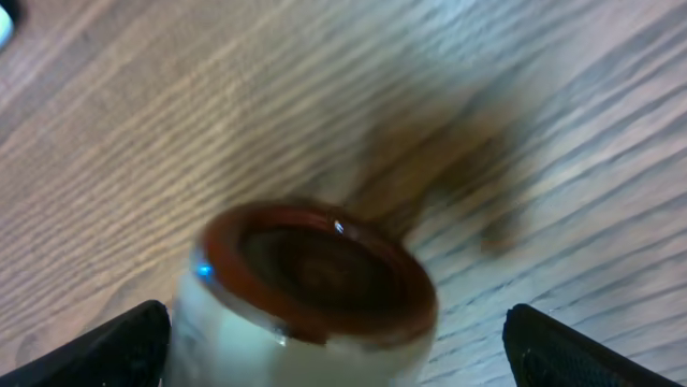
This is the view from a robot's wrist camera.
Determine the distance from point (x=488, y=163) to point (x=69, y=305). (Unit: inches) Around 7.9 inches.
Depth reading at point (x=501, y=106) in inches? Around 4.2 inches.
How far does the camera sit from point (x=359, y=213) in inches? Around 4.9 inches.
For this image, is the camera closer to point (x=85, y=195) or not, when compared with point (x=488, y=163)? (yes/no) No.
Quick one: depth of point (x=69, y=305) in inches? Around 6.7 inches.
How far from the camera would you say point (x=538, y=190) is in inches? Around 4.3 inches.
